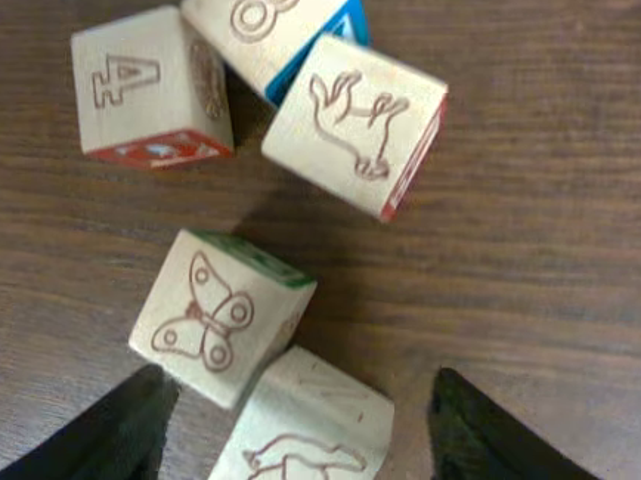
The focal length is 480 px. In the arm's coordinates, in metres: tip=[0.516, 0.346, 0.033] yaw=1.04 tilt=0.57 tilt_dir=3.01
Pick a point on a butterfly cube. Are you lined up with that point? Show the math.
Butterfly cube: pixel (220, 313)
Going straight down, the gripper lands at: (307, 377)
Error right in the image ≈ -0.020 m
Error up in the image ≈ 0.014 m
Image right, in the arm's axes = (cos(yaw), sin(yaw)) = (cos(1.04), sin(1.04)) = (0.506, 0.862)
Image up, in the arm's axes = (-sin(yaw), cos(yaw)) = (-0.862, 0.506)
Move = error right × image right + error up × image up = -0.020 × (0.506, 0.862) + 0.014 × (-0.862, 0.506) = (-0.022, -0.010) m
Target = tip + move = (0.516, 0.346) + (-0.022, -0.010) = (0.494, 0.336) m
Distance to move = √((-0.022)² + (-0.010)²) = 0.024 m
Lined up (within 0.02 m)? 0.024 ≥ 0.02, so no
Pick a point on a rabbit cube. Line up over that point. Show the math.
Rabbit cube: pixel (355, 120)
Going straight down, the gripper lands at: (307, 377)
Error right in the image ≈ 0.011 m
Error up in the image ≈ 0.056 m
Image right, in the arm's axes = (cos(yaw), sin(yaw)) = (cos(1.04), sin(1.04)) = (0.506, 0.862)
Image up, in the arm's axes = (-sin(yaw), cos(yaw)) = (-0.862, 0.506)
Move = error right × image right + error up × image up = 0.011 × (0.506, 0.862) + 0.056 × (-0.862, 0.506) = (-0.043, 0.038) m
Target = tip + move = (0.516, 0.346) + (-0.043, 0.038) = (0.473, 0.384) m
Distance to move = √((-0.043)² + 0.038²) = 0.057 m
Lined up before the move (within 0.02 m)? 0.057 ≥ 0.02, so no
